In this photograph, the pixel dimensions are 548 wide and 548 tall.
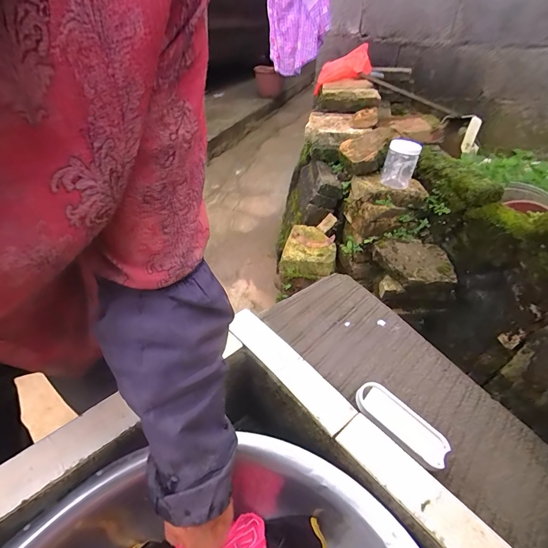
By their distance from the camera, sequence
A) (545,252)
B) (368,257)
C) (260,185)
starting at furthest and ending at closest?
(260,185), (368,257), (545,252)

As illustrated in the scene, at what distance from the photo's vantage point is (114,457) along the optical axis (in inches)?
16.61

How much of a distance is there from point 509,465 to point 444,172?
0.838m

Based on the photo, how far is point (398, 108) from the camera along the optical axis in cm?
172.7

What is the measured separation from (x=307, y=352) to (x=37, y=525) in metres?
0.396

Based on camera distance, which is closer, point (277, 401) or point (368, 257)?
point (277, 401)

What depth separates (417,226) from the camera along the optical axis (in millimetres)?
1091

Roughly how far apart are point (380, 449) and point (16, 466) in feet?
1.342

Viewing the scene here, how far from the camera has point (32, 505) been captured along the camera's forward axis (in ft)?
1.203

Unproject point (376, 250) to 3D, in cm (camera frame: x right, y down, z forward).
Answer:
(31.0, -7.1, 105.3)

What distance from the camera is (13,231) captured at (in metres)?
0.186

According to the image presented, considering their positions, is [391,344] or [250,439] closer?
[250,439]

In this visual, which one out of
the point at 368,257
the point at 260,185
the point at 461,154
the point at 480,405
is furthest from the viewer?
the point at 260,185

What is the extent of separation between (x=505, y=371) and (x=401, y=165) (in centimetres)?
69.4

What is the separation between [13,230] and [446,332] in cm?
120.3

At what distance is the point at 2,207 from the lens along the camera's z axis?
0.177 metres

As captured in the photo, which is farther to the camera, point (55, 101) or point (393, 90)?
point (393, 90)

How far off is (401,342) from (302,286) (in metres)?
0.447

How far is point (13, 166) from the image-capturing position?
17.0cm

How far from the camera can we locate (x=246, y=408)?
1.838 ft

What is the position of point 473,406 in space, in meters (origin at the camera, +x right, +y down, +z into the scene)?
(0.347, 0.229, 0.604)

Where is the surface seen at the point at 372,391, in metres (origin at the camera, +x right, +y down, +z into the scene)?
(0.150, 0.179, 0.530)

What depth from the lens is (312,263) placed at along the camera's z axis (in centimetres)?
105.6
